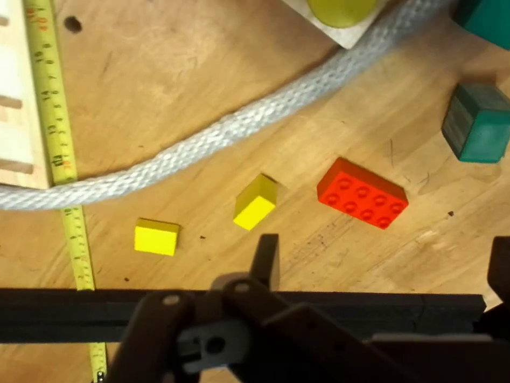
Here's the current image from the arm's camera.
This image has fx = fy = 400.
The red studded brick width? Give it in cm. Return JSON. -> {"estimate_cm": 3.7}
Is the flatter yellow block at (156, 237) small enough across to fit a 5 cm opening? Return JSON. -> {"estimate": true}
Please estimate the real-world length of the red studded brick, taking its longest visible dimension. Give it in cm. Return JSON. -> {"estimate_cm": 6.6}
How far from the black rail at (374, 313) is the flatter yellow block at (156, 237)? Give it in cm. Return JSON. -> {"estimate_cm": 21.9}
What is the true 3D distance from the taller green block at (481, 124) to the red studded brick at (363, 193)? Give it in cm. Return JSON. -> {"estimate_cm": 9.3}
